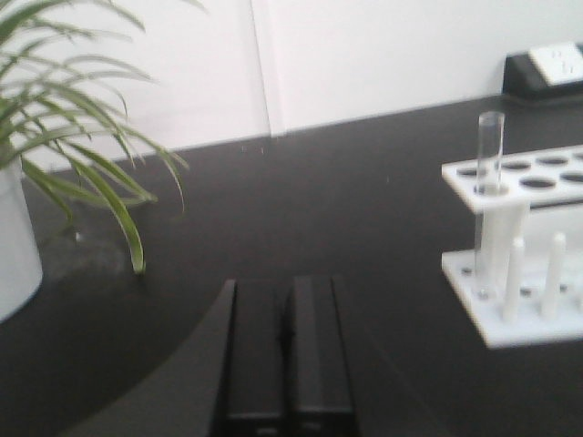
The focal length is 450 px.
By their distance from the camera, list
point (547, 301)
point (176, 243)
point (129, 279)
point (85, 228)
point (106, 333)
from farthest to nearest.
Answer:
point (85, 228) → point (176, 243) → point (129, 279) → point (106, 333) → point (547, 301)

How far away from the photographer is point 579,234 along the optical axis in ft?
1.110

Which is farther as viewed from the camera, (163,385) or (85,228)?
(85,228)

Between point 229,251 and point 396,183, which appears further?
point 396,183

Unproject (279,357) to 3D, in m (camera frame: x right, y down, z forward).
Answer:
(-0.001, 0.032, 0.089)

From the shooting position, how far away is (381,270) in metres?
0.407

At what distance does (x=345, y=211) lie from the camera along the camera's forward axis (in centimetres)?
51.8

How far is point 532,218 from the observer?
336 mm

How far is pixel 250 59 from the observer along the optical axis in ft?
2.498

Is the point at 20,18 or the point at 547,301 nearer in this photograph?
the point at 547,301

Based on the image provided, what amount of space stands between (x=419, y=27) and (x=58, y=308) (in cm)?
69.9

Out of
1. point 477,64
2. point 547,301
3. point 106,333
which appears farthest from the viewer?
point 477,64

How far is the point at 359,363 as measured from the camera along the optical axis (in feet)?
0.270

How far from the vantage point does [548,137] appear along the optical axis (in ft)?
2.102

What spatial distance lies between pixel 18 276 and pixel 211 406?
42.9 centimetres

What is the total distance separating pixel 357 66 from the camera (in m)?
0.794

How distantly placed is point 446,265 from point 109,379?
0.289 m

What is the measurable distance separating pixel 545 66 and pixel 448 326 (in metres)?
0.650

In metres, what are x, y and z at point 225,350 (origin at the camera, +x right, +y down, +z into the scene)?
(-0.011, 0.029, 0.085)

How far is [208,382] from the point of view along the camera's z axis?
0.244 feet

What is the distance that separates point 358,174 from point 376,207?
0.101 m

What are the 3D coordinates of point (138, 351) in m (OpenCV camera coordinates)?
(-0.114, 0.122, 0.355)

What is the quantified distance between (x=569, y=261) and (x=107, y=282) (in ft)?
1.349
